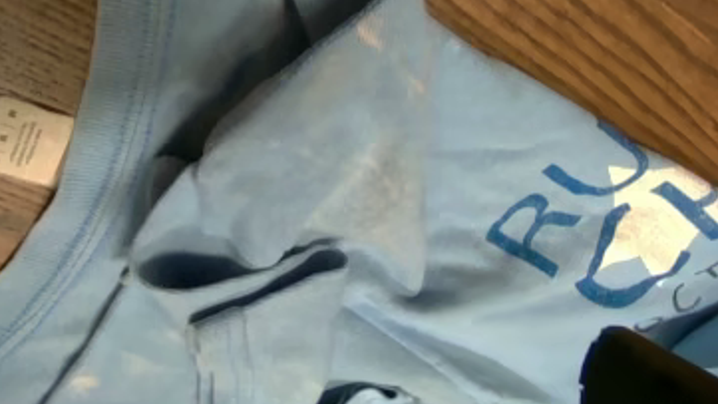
The TCP must translate sideways to align with the grey garment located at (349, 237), by 2 cm to the right.
